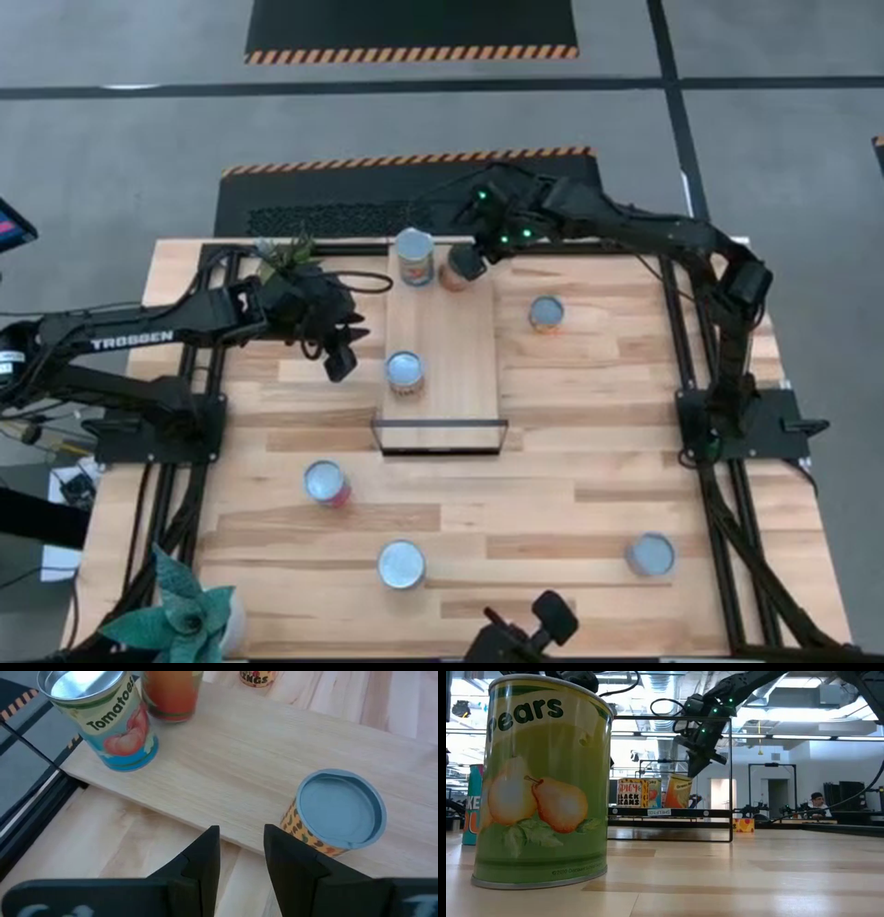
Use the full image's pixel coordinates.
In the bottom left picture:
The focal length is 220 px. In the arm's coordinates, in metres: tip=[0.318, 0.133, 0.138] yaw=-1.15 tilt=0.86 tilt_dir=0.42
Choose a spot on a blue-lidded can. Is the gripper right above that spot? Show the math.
Blue-lidded can: at (339, 810)
Going straight down, the gripper lands at: (232, 881)
Offset right in the picture ≈ 0.079 m
Offset up in the picture ≈ 0.036 m
Picture right, in the arm's axes = (cos(yaw), sin(yaw)) = (cos(-1.15), sin(-1.15)) = (0.408, -0.913)
Picture up, in the arm's axes = (-sin(yaw), cos(yaw)) = (0.913, 0.408)
Move = offset right × picture right + offset up × picture up = 0.079 × (0.408, -0.913) + 0.036 × (0.913, 0.408) = (0.065, -0.057) m
Goal = tip + move = (0.318, 0.133) + (0.065, -0.057) = (0.383, 0.076) m
Length of the move = √(0.065² + (-0.057)²) = 0.086 m
Lined up (within 0.02 m)? 0.086 ≥ 0.02, so no
